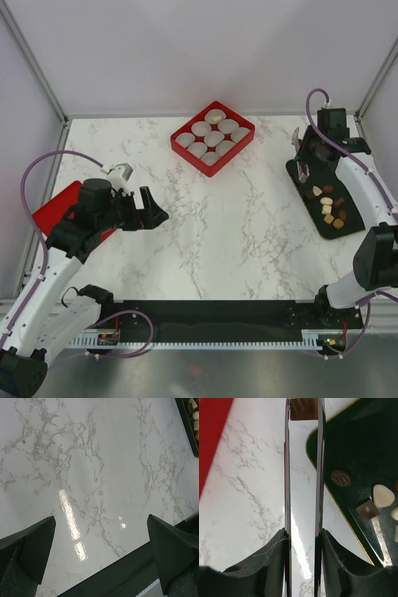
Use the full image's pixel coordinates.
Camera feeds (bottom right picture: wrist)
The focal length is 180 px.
> how far ahead along the gripper direction is the red box at <201, 458>
(Unit: cm) No need to be exact. Digits only.
19
> Where is the red box at <201, 458> left-right relative to the gripper fingers, and how far in cm? No need to be exact. Digits only. Count right as positive.
-18
